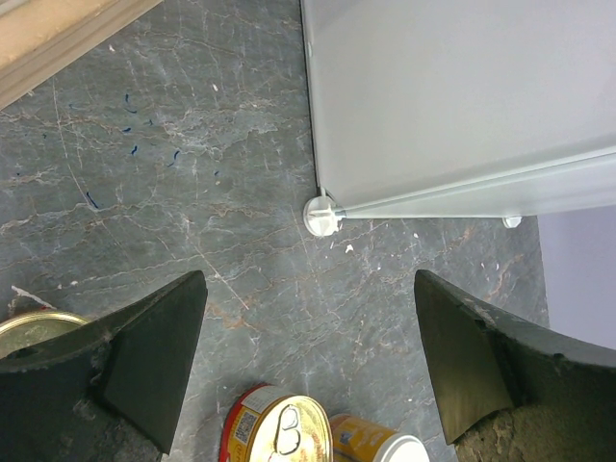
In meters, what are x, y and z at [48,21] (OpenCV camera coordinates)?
(-0.126, -0.099, 0.176)

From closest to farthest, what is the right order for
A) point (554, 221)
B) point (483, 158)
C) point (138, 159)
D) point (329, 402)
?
point (483, 158) → point (138, 159) → point (329, 402) → point (554, 221)

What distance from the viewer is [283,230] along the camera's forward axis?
1.037 ft

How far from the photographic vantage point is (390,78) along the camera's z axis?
277 millimetres

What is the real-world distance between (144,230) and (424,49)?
0.22m

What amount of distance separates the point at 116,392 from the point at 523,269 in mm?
666

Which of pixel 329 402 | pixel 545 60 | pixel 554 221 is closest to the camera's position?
pixel 545 60

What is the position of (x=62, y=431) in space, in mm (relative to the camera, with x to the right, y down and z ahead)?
(-47, 37, 69)

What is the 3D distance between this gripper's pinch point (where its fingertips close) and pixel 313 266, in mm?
183

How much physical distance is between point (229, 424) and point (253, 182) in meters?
0.18

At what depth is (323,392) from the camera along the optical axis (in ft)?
1.06

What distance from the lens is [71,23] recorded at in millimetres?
184

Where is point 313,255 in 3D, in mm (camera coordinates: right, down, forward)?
(-1, 22, 334)

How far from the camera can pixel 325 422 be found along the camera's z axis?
0.27 meters

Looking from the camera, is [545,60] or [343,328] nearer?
[545,60]

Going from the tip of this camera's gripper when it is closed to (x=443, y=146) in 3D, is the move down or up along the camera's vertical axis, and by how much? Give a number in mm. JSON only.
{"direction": "up", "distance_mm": 74}

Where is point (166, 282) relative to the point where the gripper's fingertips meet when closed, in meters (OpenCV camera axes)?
(-0.096, 0.016, 0.100)

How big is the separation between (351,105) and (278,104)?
0.07 m

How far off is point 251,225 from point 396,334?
0.20 metres

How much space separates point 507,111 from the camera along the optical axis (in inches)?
8.38

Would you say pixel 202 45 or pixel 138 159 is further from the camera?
pixel 202 45

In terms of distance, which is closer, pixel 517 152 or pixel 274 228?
pixel 517 152

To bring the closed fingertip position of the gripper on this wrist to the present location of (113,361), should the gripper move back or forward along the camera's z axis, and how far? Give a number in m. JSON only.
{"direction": "back", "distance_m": 0.065}

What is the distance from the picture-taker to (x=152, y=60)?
0.853ft

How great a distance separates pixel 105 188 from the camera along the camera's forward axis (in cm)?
23.2

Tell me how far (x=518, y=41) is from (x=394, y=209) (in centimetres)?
14.8

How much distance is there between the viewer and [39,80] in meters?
0.21
